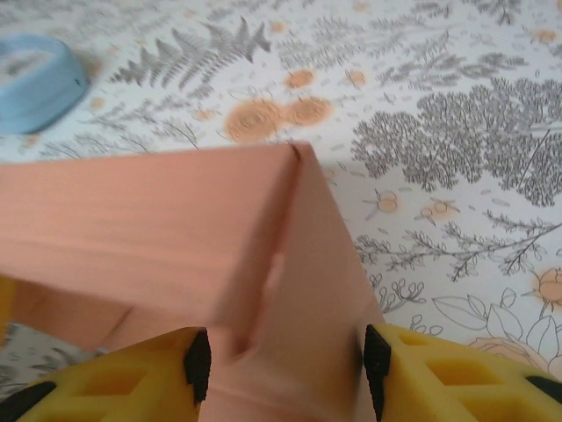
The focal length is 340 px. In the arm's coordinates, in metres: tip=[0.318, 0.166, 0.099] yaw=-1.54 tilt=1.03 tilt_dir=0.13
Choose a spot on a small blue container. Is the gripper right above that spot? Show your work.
Small blue container: at (44, 83)
Where the gripper would land: (287, 341)
Gap right in the image ~ -0.202 m
Gap up in the image ~ 0.220 m
Image right, in the arm's axes = (cos(yaw), sin(yaw)) = (cos(-1.54), sin(-1.54)) = (0.031, -1.000)
Image up, in the arm's axes = (-sin(yaw), cos(yaw)) = (1.000, 0.031)
Move = gap right * image right + gap up * image up = -0.202 * (0.031, -1.000) + 0.220 * (1.000, 0.031) = (0.214, 0.209) m
Target = tip + move = (0.318, 0.166) + (0.214, 0.209) = (0.532, 0.375) m
Length of the move = sqrt(0.214**2 + 0.209**2) = 0.299 m
Lined up (within 0.02 m)? 0.299 >= 0.02, so no
